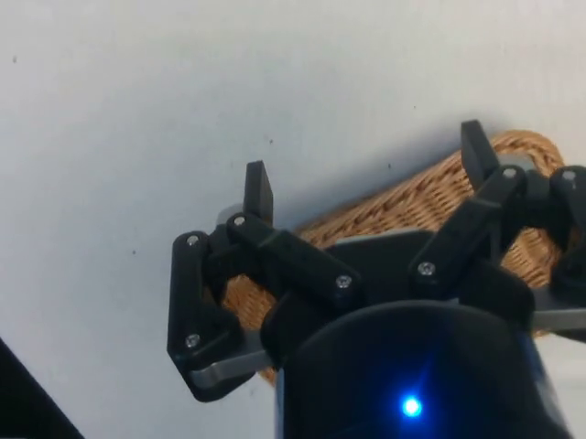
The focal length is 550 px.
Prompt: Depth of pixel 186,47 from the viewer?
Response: 394 mm.

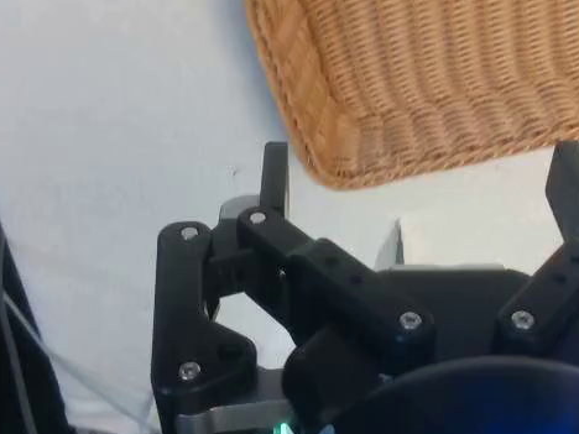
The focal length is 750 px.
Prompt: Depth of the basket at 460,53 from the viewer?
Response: 565 mm.

